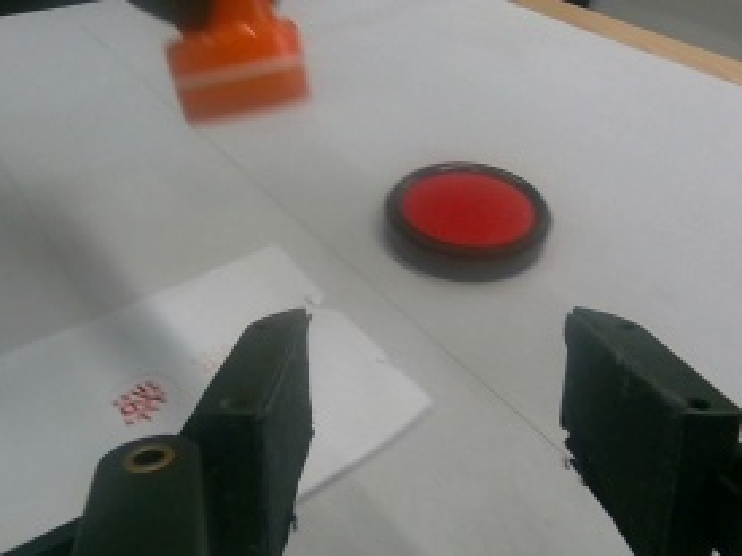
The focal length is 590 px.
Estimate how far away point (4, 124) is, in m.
0.308
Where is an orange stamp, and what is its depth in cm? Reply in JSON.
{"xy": [235, 60], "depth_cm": 10.6}
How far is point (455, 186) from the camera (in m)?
0.253
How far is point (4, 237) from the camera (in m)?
0.243
